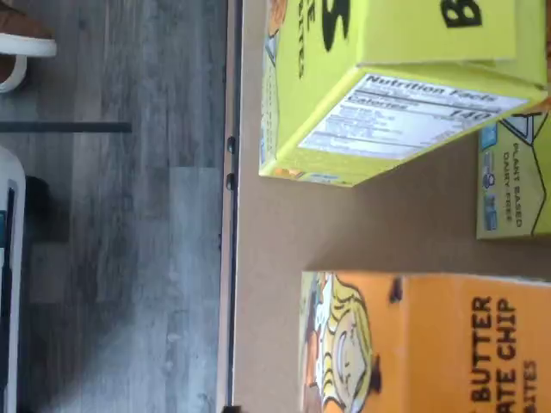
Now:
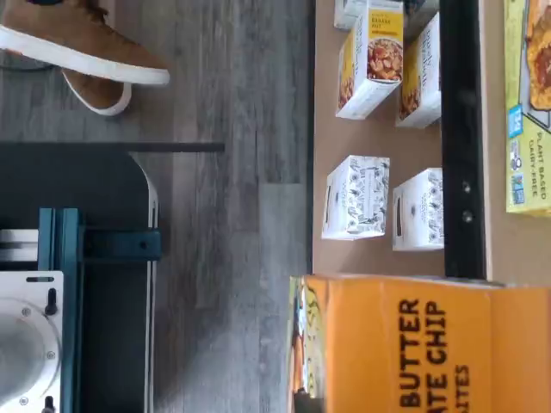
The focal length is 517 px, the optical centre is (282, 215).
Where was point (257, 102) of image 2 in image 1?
[169, 79]
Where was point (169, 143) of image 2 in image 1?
[69, 122]
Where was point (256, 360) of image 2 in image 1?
[162, 357]
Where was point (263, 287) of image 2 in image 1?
[171, 279]
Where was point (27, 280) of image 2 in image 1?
out of view
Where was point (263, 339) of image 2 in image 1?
[171, 335]
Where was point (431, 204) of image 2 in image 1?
hidden
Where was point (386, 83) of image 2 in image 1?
hidden
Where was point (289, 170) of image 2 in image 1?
[204, 153]
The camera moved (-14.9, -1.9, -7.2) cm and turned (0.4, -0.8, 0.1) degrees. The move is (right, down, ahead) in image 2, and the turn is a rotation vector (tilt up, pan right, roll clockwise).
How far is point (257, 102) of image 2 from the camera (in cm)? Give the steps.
Match in image 1: (169, 79)
Lens distortion: small
With the camera's turn undone = (169, 79) rotated by (-0.4, 0.8, -0.1) degrees = (177, 83)
Parallax in x = 177 - 257 = -80 px
Pixels from centre = 177 - 282 = -105 px
Depth = (focal length · move right - pixels from centre · move ahead) / parallax = (517 · (-14.9) - (-105) · (-7.2)) / (-80) = (-7703.3 - 756) / (-80) = -8459.3 / (-80) = 105.7 cm
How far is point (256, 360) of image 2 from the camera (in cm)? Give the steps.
Match in image 1: (162, 357)
Lens distortion: small
With the camera's turn undone = (162, 357) rotated by (-0.4, 0.8, -0.1) degrees = (170, 361)
Parallax in x = 170 - 256 = -86 px
Pixels from centre = 170 - 282 = -112 px
Depth = (focal length · move right - pixels from centre · move ahead) / parallax = (517 · (-14.9) - (-112) · (-7.2)) / (-86) = (-7703.3 - 806.4) / (-86) = -8509.7 / (-86) = 99.0 cm
